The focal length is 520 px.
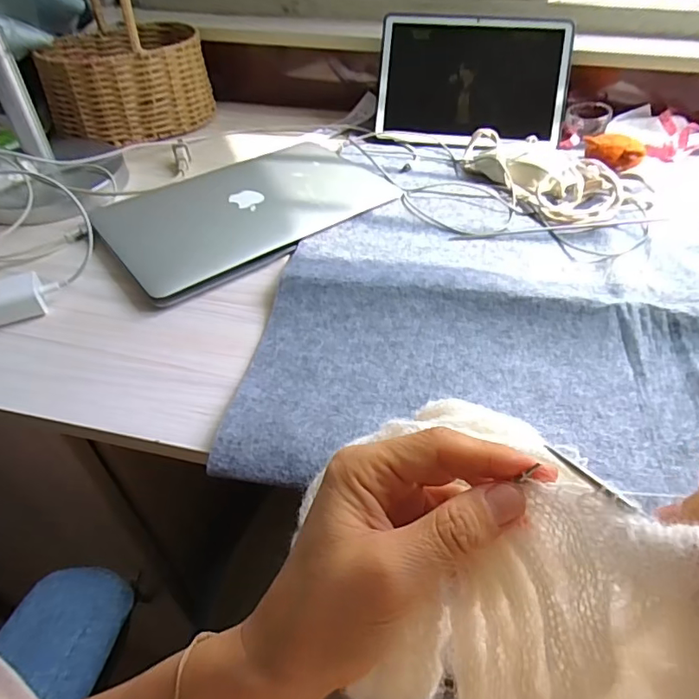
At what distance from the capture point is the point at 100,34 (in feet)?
2.458

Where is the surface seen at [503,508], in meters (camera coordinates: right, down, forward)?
(0.054, 0.055, 0.180)

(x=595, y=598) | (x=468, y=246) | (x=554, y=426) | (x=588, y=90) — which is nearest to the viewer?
(x=595, y=598)

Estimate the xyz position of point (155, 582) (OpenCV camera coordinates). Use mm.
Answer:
(-249, 299, 663)

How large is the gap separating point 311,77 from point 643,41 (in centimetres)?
50.3

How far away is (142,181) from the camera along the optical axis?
0.683m

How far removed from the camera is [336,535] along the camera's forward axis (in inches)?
7.33

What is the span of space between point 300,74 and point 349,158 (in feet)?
1.148

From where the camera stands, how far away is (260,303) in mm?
481

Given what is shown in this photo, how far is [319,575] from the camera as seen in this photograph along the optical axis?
18.0 cm

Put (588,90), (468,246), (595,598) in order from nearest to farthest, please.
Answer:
(595,598) → (468,246) → (588,90)

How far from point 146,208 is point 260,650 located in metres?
0.493

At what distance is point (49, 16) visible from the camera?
69.0 cm

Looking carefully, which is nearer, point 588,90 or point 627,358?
point 627,358

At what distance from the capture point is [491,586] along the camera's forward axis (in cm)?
19.0

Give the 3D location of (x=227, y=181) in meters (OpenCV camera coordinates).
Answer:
(-0.142, -0.196, 0.601)

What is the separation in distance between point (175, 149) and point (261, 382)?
427 mm

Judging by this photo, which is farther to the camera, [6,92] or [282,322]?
[6,92]

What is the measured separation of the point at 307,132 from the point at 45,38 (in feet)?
1.164

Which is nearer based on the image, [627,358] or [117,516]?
[627,358]

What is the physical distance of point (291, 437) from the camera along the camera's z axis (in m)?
0.352

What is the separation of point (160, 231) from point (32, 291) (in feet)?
0.424

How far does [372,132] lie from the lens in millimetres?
706
